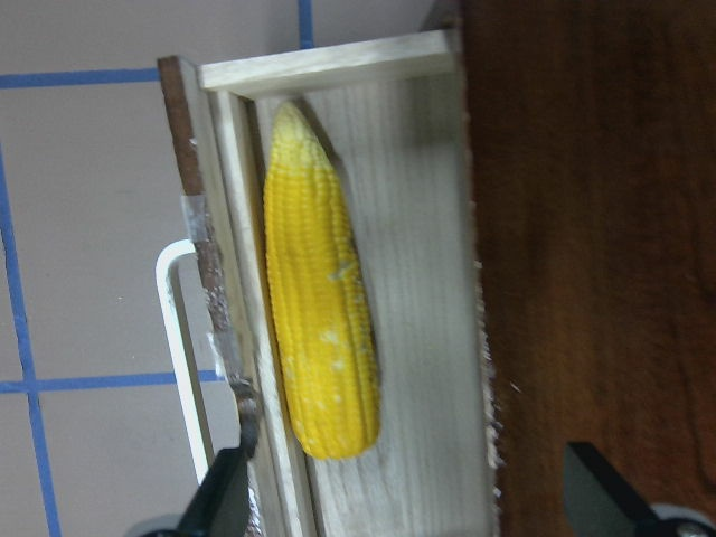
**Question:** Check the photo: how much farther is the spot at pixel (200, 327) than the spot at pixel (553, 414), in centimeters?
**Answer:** ~20.6 cm

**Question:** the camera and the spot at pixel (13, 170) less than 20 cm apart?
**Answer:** No

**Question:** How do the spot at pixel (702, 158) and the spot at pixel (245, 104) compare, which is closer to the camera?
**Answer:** The spot at pixel (702, 158)

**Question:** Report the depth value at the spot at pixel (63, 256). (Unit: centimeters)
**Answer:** ~41.3 cm

